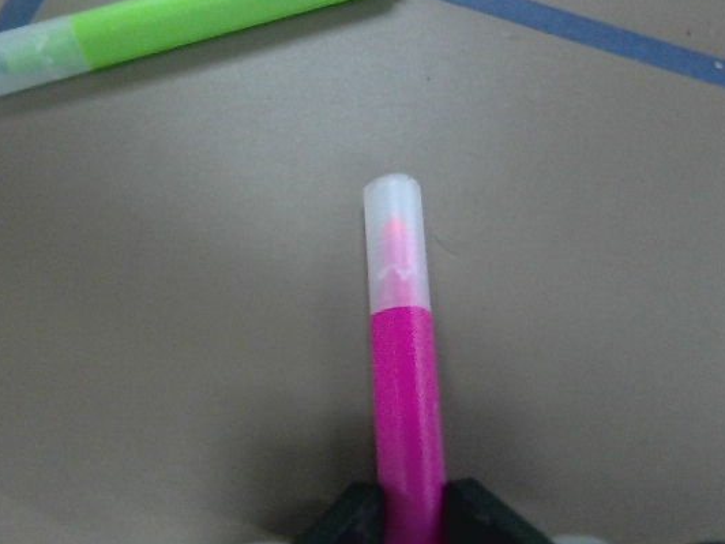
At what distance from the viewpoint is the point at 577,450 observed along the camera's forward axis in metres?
0.157

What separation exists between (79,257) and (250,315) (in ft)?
0.157

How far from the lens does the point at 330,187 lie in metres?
0.177

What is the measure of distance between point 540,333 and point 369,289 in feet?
0.152

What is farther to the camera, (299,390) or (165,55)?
(165,55)

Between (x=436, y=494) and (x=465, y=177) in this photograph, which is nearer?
(x=436, y=494)

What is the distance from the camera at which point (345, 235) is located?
172 mm

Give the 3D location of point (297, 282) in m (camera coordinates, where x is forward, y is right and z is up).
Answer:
(0.168, -0.017, -0.003)

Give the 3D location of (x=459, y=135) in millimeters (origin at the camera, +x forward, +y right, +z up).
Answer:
(184, 28, 39)

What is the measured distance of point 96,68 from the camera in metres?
0.184

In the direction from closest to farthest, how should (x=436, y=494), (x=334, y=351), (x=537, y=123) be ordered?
(x=436, y=494), (x=334, y=351), (x=537, y=123)

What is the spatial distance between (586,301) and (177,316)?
0.353 feet

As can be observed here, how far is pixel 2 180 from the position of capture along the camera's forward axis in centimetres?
17.3

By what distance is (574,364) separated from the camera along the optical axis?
16.4 centimetres

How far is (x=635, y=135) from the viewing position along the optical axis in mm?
186

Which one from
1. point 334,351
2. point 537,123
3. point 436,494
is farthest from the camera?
point 537,123

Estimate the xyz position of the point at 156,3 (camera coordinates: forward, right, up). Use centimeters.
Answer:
(17.7, -5.7, 7.4)

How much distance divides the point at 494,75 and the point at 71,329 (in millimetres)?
138

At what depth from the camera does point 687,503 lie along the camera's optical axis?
0.154 meters

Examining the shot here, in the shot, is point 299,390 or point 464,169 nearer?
point 299,390

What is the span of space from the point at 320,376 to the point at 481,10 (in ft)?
0.406

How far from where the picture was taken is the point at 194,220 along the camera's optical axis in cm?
17.2

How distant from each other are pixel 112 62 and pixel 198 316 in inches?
3.07
